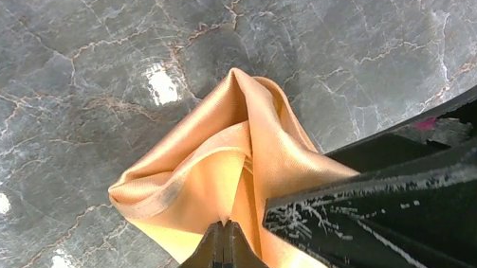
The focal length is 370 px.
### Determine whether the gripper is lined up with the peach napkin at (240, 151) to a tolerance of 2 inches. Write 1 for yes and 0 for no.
1

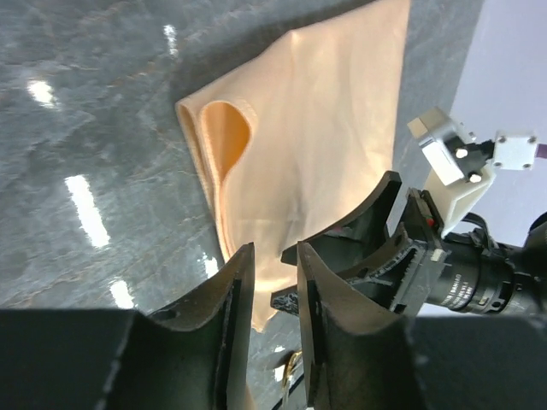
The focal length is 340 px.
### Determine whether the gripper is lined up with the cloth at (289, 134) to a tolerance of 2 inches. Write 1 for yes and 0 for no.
1

